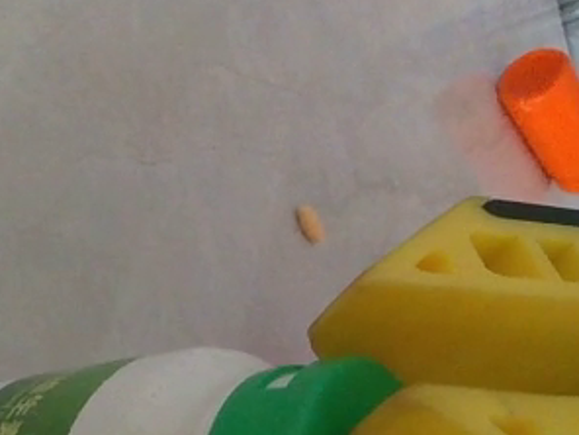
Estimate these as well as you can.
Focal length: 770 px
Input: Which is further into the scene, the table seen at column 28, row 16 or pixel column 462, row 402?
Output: table seen at column 28, row 16
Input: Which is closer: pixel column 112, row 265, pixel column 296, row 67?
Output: pixel column 112, row 265
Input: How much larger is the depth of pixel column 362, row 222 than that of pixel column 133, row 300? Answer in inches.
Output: 4.8
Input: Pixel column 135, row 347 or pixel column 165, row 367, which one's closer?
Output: pixel column 165, row 367
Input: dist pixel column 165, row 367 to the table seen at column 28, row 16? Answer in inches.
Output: 5.3
